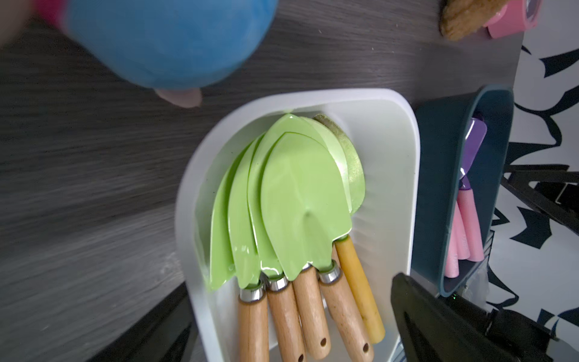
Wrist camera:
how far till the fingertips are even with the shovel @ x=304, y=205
4.0 cm.
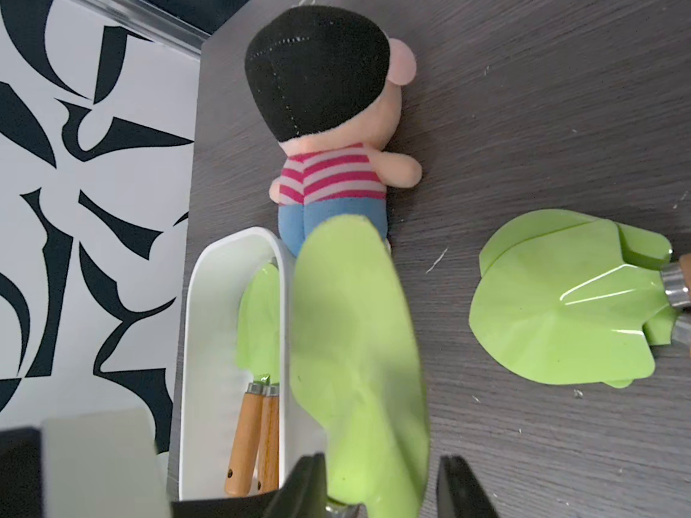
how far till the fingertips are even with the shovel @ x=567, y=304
11.1 cm.
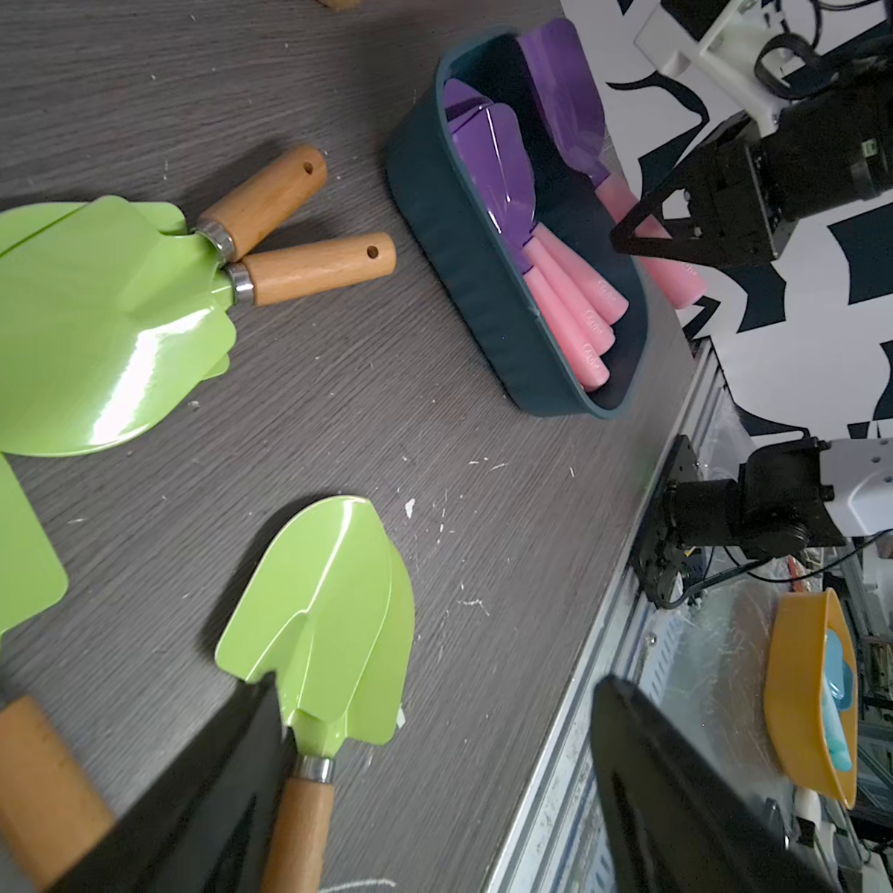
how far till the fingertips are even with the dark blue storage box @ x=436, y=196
25.5 cm.
